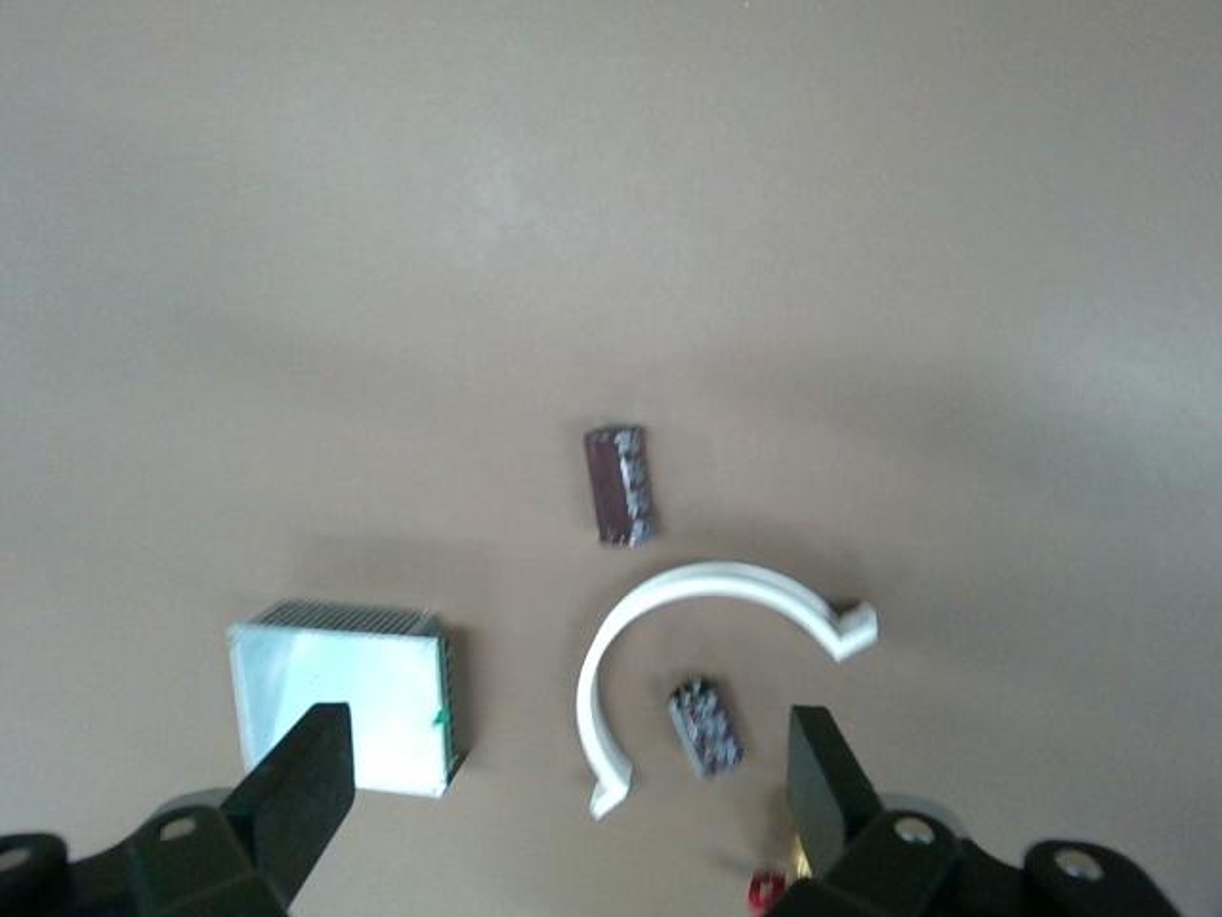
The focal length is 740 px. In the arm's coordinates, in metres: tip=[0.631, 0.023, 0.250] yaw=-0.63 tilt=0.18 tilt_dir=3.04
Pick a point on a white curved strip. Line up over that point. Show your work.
White curved strip: at (642, 602)
Where the gripper would land: (669, 497)
Offset right in the picture ~ -0.013 m
Offset up in the picture ~ -0.055 m
Picture right, in the arm's axes = (cos(yaw), sin(yaw)) = (cos(-0.63), sin(-0.63)) = (0.808, -0.589)
Picture up, in the arm's axes = (-sin(yaw), cos(yaw)) = (0.589, 0.808)
Move = offset right * picture right + offset up * picture up = -0.013 * (0.808, -0.589) + (-0.055) * (0.589, 0.808) = (-0.043, -0.037) m
Goal = tip + move = (0.631, 0.023) + (-0.043, -0.037) = (0.588, -0.014) m
Length of the move = sqrt((-0.043)**2 + (-0.037)**2) = 0.057 m
Already lined up (within 0.02 m)? 0.057 >= 0.02, so no
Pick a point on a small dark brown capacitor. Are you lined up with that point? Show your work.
Small dark brown capacitor: at (621, 484)
Where the gripper would land: (669, 497)
Offset right in the picture ~ -0.022 m
Offset up in the picture ~ 0.012 m
Picture right, in the arm's axes = (cos(yaw), sin(yaw)) = (cos(-0.63), sin(-0.63)) = (0.808, -0.589)
Picture up, in the arm's axes = (-sin(yaw), cos(yaw)) = (0.589, 0.808)
Move = offset right * picture right + offset up * picture up = -0.022 * (0.808, -0.589) + 0.012 * (0.589, 0.808) = (-0.011, 0.023) m
Goal = tip + move = (0.631, 0.023) + (-0.011, 0.023) = (0.620, 0.046) m
Length of the move = sqrt((-0.011)**2 + 0.023**2) = 0.025 m
Lined up (within 0.02 m)? 0.025 >= 0.02, so no
